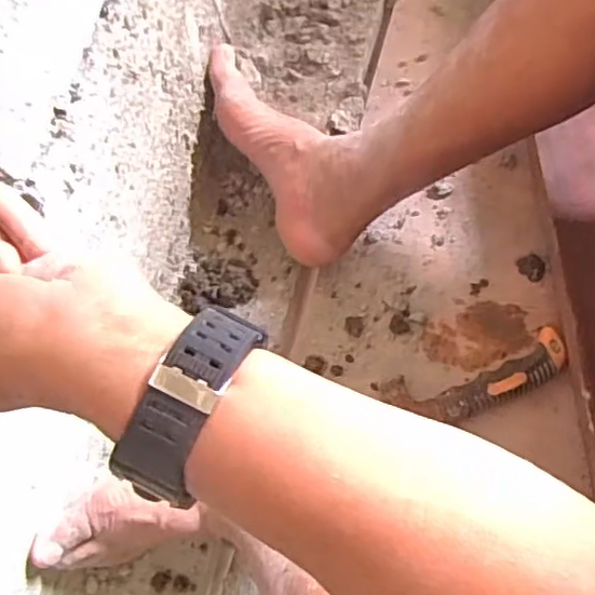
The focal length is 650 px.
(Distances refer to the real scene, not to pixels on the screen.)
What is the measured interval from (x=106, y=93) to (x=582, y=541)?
411mm

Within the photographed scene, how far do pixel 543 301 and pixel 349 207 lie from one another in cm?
20.4

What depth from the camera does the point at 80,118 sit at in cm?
45.1

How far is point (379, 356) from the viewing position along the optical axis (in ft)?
1.975

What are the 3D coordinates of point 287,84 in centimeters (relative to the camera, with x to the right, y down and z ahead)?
(-0.7, -22.2, 70.4)

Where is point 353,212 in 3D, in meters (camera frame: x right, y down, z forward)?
(0.052, -0.074, 0.581)

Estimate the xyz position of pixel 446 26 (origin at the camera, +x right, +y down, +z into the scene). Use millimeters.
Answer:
(164, -290, 710)

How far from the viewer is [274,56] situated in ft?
2.330

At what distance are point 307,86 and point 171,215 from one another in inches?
8.36

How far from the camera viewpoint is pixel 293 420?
226 millimetres

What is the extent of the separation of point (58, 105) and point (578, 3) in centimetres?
34.7

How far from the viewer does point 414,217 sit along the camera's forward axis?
0.643 m

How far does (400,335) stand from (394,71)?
0.291 metres

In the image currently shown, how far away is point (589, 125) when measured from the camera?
58.3 cm

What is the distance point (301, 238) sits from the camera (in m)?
0.600

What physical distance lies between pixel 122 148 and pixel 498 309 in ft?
1.167

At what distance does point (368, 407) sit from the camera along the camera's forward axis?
0.242 metres

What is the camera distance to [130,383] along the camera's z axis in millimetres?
224
